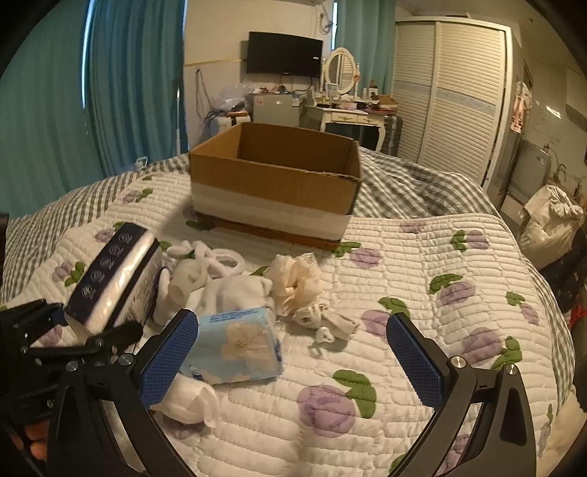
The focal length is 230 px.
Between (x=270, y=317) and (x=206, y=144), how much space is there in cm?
25.7

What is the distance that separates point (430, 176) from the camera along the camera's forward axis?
38.8 centimetres

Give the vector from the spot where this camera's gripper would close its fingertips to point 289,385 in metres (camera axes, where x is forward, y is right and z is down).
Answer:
(0.015, -0.004, 0.065)

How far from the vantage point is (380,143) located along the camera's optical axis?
6.724 ft

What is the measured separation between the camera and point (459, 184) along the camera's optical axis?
0.33 meters

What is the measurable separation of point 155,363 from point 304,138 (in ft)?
1.31

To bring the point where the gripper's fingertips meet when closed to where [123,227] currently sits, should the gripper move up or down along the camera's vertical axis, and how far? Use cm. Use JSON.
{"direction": "up", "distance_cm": 5.4}

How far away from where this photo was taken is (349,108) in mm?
1815

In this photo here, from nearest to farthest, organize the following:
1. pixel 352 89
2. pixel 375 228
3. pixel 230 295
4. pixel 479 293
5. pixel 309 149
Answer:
pixel 230 295, pixel 479 293, pixel 375 228, pixel 309 149, pixel 352 89

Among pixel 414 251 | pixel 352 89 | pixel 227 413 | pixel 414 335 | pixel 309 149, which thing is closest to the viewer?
pixel 414 335

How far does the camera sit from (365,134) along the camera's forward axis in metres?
2.19

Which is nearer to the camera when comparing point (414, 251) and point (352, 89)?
point (414, 251)

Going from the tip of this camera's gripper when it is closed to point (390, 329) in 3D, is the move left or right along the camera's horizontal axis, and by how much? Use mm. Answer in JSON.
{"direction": "right", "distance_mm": 46}

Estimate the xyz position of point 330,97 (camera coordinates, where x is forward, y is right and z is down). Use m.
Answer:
(1.806, 0.352, -1.423)

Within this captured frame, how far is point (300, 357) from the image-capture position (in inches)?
6.74

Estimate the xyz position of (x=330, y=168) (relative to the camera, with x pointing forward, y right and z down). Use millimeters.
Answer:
(405, 70, -145)

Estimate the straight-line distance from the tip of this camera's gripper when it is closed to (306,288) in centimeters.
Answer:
7.1

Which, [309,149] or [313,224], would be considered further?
[309,149]

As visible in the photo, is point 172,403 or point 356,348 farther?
point 356,348

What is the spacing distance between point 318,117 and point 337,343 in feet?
6.48

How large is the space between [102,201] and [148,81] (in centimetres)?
181.4

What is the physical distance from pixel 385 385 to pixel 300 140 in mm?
389

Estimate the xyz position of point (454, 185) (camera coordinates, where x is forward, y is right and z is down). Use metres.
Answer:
(0.337, 0.303, -0.116)

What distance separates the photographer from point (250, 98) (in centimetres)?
146.7

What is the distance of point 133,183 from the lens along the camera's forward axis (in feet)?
1.24

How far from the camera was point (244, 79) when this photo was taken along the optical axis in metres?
1.57

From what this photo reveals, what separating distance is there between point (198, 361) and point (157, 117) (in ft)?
7.11
